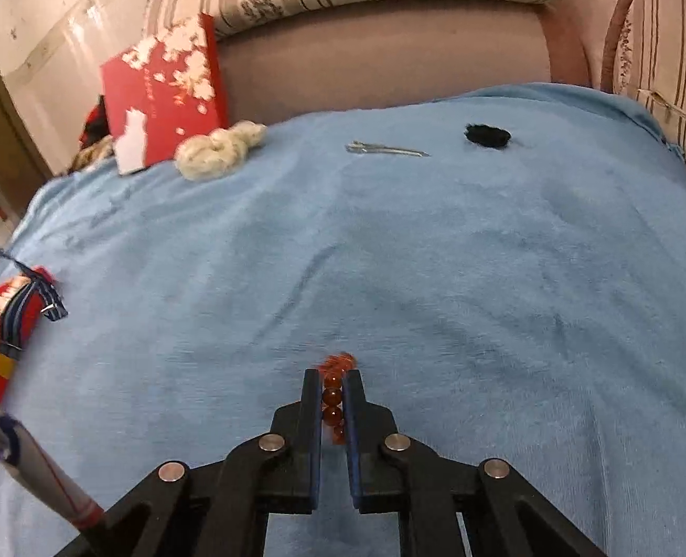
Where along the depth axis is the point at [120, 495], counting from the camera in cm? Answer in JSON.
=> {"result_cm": 11.9}
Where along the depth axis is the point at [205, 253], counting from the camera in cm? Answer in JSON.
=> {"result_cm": 24.9}
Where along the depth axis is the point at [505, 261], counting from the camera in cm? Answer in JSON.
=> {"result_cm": 18.2}
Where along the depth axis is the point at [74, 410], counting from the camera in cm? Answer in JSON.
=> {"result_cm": 16.4}
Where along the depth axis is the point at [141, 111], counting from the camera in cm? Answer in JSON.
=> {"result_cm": 40.6}
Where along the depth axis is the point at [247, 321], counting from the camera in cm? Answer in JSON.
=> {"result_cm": 19.7}
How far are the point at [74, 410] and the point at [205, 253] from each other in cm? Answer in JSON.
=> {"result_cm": 17.0}
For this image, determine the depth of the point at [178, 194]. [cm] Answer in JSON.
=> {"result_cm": 33.5}
